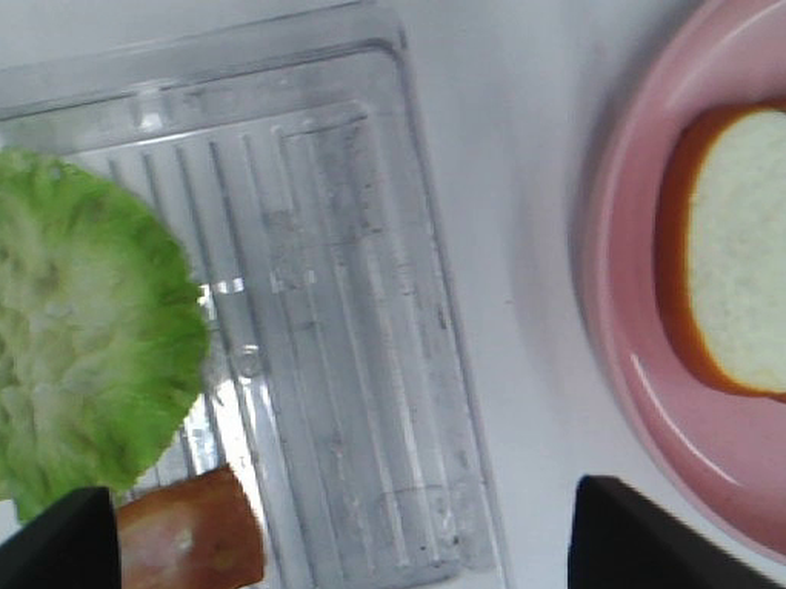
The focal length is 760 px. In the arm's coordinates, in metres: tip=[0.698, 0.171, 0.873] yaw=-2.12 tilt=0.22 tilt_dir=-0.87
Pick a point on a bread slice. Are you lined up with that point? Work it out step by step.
Bread slice: at (745, 257)
Where the gripper would land: (303, 362)
Offset right in the image: about 0.139 m
Offset up in the image: about 0.038 m
Image right, in the arm's axes = (cos(yaw), sin(yaw)) = (cos(-2.12), sin(-2.12)) = (-0.522, -0.853)
Image up, in the arm's axes = (-sin(yaw), cos(yaw)) = (0.853, -0.522)
Move = offset right * image right + offset up * image up = 0.139 * (-0.522, -0.853) + 0.038 * (0.853, -0.522) = (-0.040, -0.138) m
Goal = tip + move = (0.698, 0.171) + (-0.040, -0.138) = (0.658, 0.033) m
Length of the move = sqrt((-0.040)^2 + (-0.138)^2) = 0.144 m
Lined up (within 0.02 m)? 0.144 >= 0.02, so no
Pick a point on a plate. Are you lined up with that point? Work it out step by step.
Plate: at (751, 460)
Where the gripper would land: (303, 362)
Offset right in the image: about 0.158 m
Offset up in the image: about -0.034 m
Image right, in the arm's axes = (cos(yaw), sin(yaw)) = (cos(-2.12), sin(-2.12)) = (-0.522, -0.853)
Image up, in the arm's axes = (-sin(yaw), cos(yaw)) = (0.853, -0.522)
Move = offset right * image right + offset up * image up = 0.158 * (-0.522, -0.853) + (-0.034) * (0.853, -0.522) = (-0.111, -0.117) m
Goal = tip + move = (0.698, 0.171) + (-0.111, -0.117) = (0.587, 0.054) m
Length of the move = sqrt((-0.111)^2 + (-0.117)^2) = 0.161 m
Lined up (within 0.02 m)? 0.161 >= 0.02, so no
